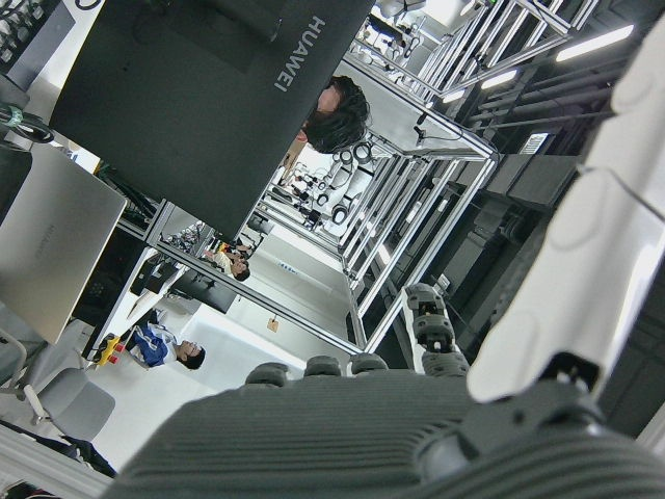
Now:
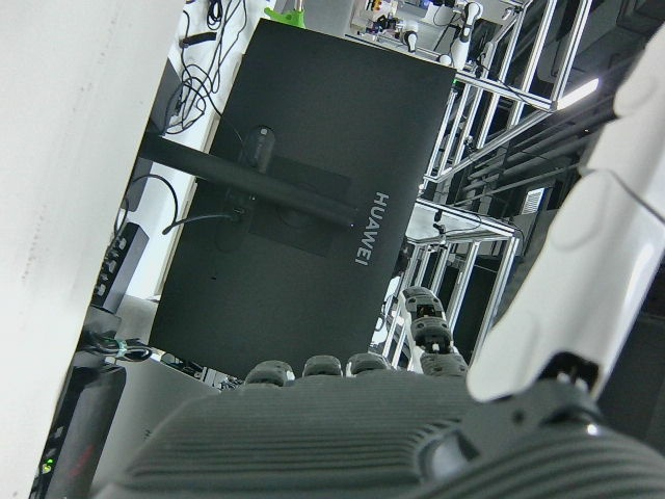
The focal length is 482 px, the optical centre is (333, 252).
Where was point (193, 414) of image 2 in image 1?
on the gripper
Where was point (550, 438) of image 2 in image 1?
on the gripper
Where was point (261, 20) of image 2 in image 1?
out of view
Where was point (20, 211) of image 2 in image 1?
out of view
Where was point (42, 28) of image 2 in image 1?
out of view
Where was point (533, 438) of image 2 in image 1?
on the gripper
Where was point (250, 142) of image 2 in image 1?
out of view
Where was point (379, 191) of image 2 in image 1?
[316, 15]
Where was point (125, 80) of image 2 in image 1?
out of view
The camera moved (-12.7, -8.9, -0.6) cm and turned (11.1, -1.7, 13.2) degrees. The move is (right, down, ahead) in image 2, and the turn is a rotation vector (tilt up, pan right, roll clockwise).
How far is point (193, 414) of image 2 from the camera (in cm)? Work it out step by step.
In image 1: it moves with the camera, so can't triangulate
Depth by eye ≈ 9.9 cm
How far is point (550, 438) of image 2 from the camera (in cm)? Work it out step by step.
In image 1: it moves with the camera, so can't triangulate
Depth by eye ≈ 7.8 cm
